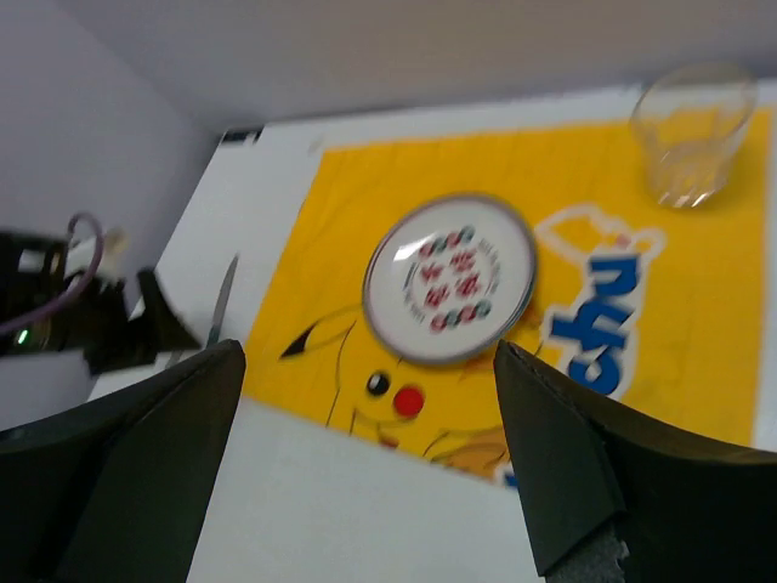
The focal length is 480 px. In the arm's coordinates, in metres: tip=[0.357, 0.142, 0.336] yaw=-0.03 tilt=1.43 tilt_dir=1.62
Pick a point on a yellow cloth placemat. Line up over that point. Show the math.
Yellow cloth placemat: at (668, 279)
Spot straight below the gripper: (566, 486)
Error right in the picture ≈ 0.117 m
Error up in the picture ≈ 0.163 m
Picture right, in the arm's axes = (cos(yaw), sin(yaw)) = (cos(-0.03), sin(-0.03)) = (1.000, -0.030)
Picture up, in the arm's axes = (-sin(yaw), cos(yaw)) = (0.030, 1.000)
Move = error right × picture right + error up × picture up = 0.117 × (1.000, -0.030) + 0.163 × (0.030, 1.000) = (0.122, 0.159) m
Goal = tip + move = (0.357, 0.142) + (0.122, 0.159) = (0.479, 0.301) m
Length of the move = √(0.122² + 0.159²) = 0.200 m
Lined up before the move (within 0.02 m)? 0.200 ≥ 0.02, so no
